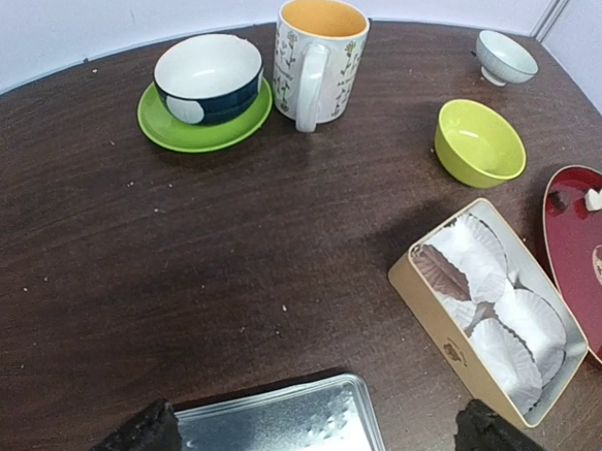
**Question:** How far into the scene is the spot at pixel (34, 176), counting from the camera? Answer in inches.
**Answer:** 12.5

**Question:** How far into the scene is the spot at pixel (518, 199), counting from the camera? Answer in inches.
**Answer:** 14.5

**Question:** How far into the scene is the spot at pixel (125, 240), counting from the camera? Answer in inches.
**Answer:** 11.6

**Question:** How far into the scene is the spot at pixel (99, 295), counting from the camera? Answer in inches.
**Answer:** 10.6

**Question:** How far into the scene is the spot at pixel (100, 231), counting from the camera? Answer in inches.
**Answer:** 11.7

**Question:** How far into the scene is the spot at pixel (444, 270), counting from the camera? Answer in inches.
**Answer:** 11.6

